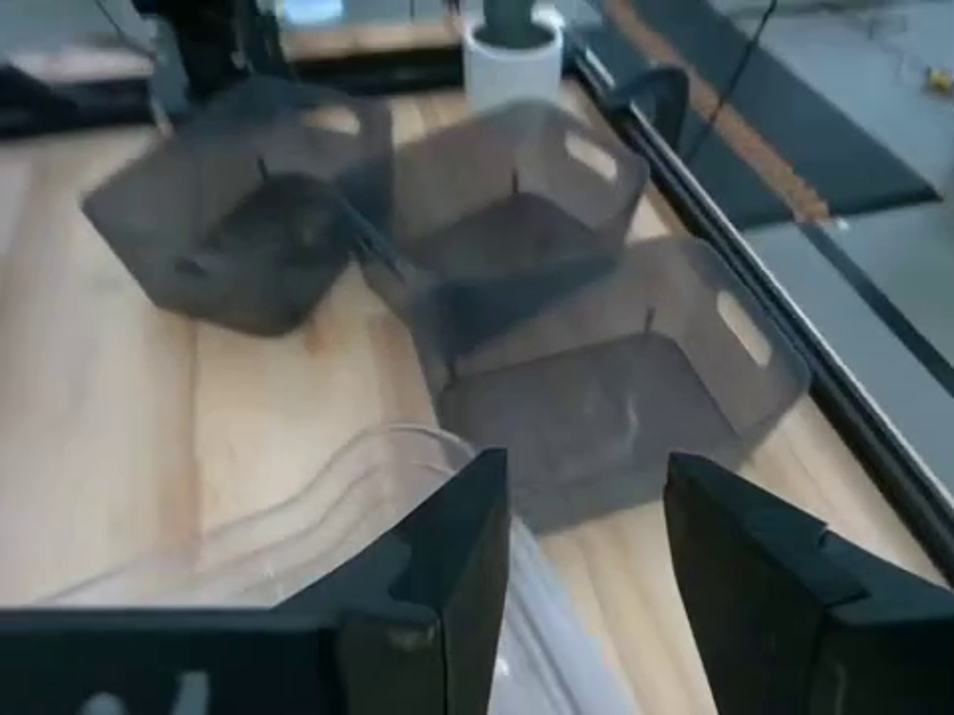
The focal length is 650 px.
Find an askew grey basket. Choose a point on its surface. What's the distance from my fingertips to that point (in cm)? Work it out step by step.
Where the fingertips would meet: pixel (599, 470), depth ≈ 10.9 cm
Askew grey basket: pixel (223, 219), depth ≈ 52.4 cm
Forward = object depth − fingertip depth = 52.4 − 10.9 = 41.5 cm
Right of the fingertips ≈ -26.6 cm
Down from the fingertips ≈ -13.4 cm
Total distance = √(forward² + right² + down²) = √(41.5² + (-26.6)² + (-13.4)²) = 51.1 cm
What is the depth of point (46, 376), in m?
0.42
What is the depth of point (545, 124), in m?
0.54
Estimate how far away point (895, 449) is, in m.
0.38
